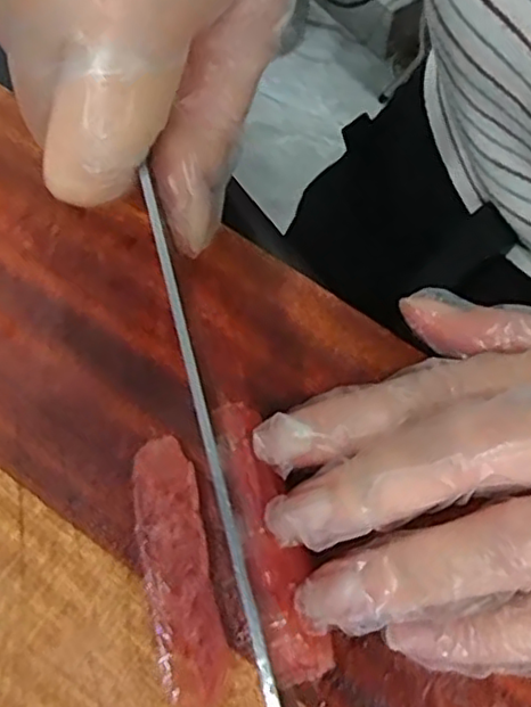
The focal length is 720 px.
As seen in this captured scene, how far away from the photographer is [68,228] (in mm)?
218

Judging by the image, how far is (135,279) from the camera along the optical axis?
213 millimetres

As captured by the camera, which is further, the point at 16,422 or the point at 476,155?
the point at 476,155

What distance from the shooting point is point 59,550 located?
182 millimetres

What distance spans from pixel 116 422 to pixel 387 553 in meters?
0.080

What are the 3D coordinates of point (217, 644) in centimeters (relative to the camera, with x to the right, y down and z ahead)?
(-1.1, 6.8, 17.1)

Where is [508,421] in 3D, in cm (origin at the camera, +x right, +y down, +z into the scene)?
(5.1, 1.4, 14.8)

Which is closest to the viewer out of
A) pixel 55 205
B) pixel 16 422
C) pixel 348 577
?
pixel 348 577

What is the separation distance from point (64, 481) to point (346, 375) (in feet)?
0.262

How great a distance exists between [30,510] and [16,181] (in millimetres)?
102

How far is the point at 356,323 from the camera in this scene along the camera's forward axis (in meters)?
0.208

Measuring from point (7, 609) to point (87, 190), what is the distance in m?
0.101

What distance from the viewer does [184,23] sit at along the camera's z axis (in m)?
0.148

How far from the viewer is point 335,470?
0.170 m

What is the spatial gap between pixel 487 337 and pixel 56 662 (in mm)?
136

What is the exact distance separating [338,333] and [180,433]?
0.175 feet

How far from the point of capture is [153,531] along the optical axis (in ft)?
0.587

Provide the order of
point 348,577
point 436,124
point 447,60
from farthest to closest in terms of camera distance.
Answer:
point 436,124 > point 447,60 > point 348,577

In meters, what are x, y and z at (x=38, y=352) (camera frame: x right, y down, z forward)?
(-0.063, 0.000, 0.202)

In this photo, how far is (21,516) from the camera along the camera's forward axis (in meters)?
0.185

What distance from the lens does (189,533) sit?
17.9cm

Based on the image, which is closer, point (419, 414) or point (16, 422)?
point (419, 414)

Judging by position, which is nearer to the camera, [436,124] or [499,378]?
[499,378]
